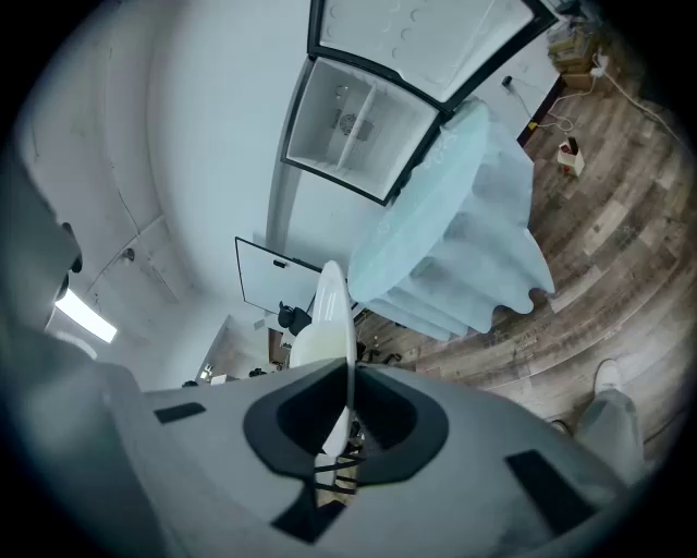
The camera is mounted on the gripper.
(1) Estimate depth: the surface at (x=202, y=299). I need it in m. Leave out the unit.
Solution: 2.57
(2) What's farther from the viewpoint: the surface at (x=330, y=374) or the surface at (x=209, y=189)?
Solution: surface at (x=209, y=189)
(3) The surface at (x=330, y=374) and the surface at (x=278, y=271): distance? I need it in m. Leave out the unit.
Solution: 1.61
